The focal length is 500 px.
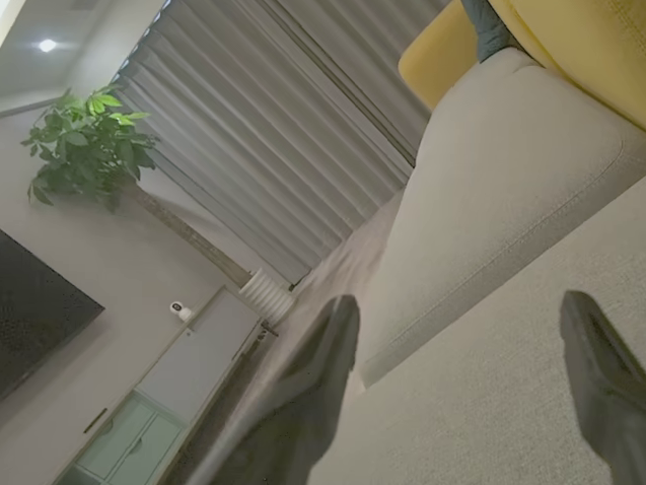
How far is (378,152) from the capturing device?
3.980 metres

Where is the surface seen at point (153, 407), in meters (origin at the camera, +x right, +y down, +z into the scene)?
(-0.802, 0.807, 2.660)

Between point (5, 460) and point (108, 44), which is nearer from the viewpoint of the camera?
point (5, 460)

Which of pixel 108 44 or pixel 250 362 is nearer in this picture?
pixel 250 362

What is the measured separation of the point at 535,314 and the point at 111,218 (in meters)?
3.811

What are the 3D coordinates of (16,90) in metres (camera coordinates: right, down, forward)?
(-2.124, -1.070, 4.194)

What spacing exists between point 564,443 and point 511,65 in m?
1.737

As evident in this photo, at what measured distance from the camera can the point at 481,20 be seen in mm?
2244

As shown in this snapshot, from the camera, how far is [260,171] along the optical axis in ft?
14.245

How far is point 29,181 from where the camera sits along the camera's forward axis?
11.895ft

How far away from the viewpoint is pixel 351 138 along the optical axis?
13.150 ft

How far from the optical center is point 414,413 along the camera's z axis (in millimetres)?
416

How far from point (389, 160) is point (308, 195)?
75.4 cm

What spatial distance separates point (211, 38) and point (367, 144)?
4.385ft

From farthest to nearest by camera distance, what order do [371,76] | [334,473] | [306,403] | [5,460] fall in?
[371,76] > [5,460] > [334,473] > [306,403]

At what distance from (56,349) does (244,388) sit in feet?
3.132

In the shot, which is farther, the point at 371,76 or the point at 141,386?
the point at 371,76

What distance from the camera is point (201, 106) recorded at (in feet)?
13.954

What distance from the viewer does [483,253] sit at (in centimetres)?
66.4

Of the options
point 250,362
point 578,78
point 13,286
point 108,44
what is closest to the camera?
point 578,78

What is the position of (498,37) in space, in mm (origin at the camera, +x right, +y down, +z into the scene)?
(788, -945, 2208)

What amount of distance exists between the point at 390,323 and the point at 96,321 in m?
2.852

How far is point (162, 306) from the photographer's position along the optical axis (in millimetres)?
3601
